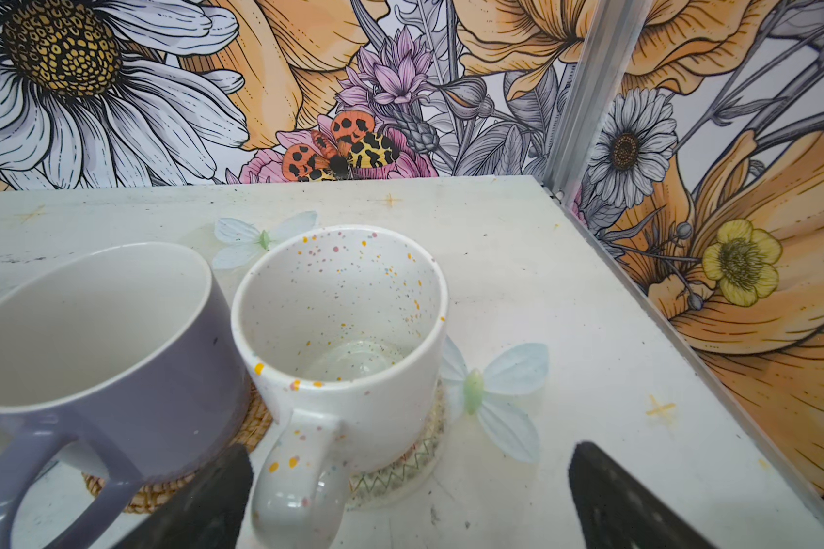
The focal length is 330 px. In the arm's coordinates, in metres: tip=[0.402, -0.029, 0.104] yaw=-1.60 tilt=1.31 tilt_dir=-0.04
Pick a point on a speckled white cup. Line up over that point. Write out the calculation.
Speckled white cup: pixel (340, 303)
Going straight down, the gripper lands at: (408, 541)
Gap right in the image ~ -0.043 m
Gap up in the image ~ 0.098 m
Image right, in the arm's axes = (cos(yaw), sin(yaw)) = (cos(-1.60), sin(-1.60)) = (-0.029, -1.000)
Image up, in the arm's axes = (-sin(yaw), cos(yaw)) = (1.000, -0.029)
Move = gap right * image right + gap up * image up = -0.043 * (-0.029, -1.000) + 0.098 * (1.000, -0.029) = (0.099, 0.040) m
Target = tip + move = (0.402, -0.029) + (0.099, 0.040) = (0.501, 0.011) m
Distance to move = sqrt(0.099**2 + 0.040**2) = 0.107 m
Lined up to begin with (within 0.02 m)? 0.107 >= 0.02, so no
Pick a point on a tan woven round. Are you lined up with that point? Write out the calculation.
Tan woven round: pixel (153, 495)
Going straight down, the gripper lands at: (408, 541)
Gap right in the image ~ -0.134 m
Gap up in the image ~ 0.016 m
Image right, in the arm's axes = (cos(yaw), sin(yaw)) = (cos(-1.60), sin(-1.60)) = (-0.029, -1.000)
Image up, in the arm's axes = (-sin(yaw), cos(yaw)) = (1.000, -0.029)
Move = gap right * image right + gap up * image up = -0.134 * (-0.029, -1.000) + 0.016 * (1.000, -0.029) = (0.020, 0.134) m
Target = tip + move = (0.402, -0.029) + (0.020, 0.134) = (0.422, 0.105) m
Distance to move = sqrt(0.020**2 + 0.134**2) = 0.135 m
Lined up (within 0.02 m)? 0.135 >= 0.02, so no
